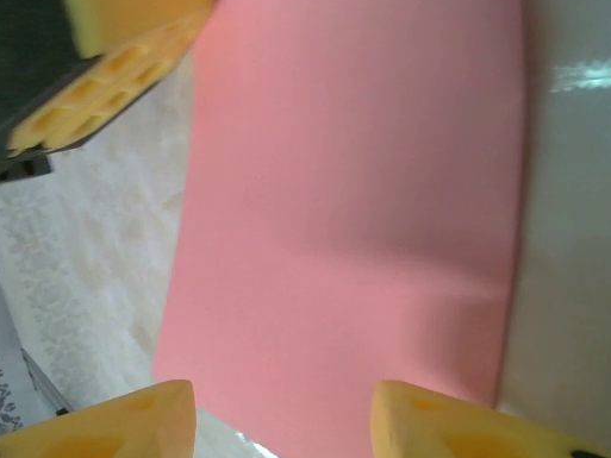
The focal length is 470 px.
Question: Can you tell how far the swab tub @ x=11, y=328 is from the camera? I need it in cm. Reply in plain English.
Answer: I don't see any swab tub in this image.

